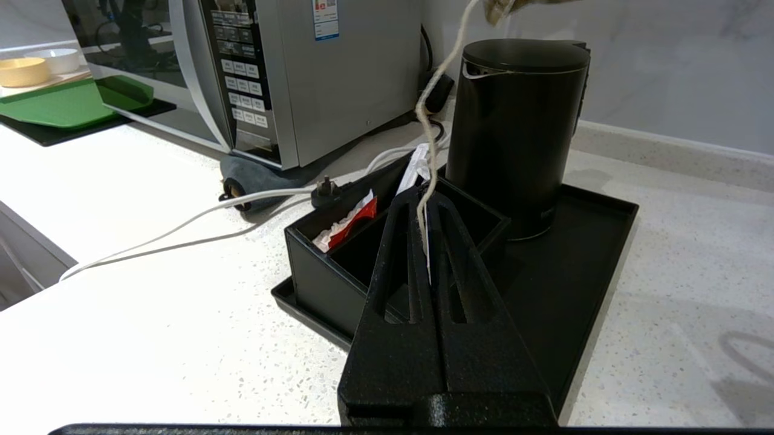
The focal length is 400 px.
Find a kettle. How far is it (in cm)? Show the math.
Position in the image: (514, 133)
Edge pixels: (453, 127), (570, 144)
Size in the image = √((570 - 453)² + (144 - 127)²) = 118 px
Physical size ≈ 11.5 cm
Distance from the camera = focal length · physical size / size in the image = 400 · 11.5 / 118 = 39.0 cm
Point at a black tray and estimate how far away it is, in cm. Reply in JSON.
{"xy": [605, 241], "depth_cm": 41.9}
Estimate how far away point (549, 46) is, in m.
0.384
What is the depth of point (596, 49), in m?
0.551
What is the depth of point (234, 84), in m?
0.474
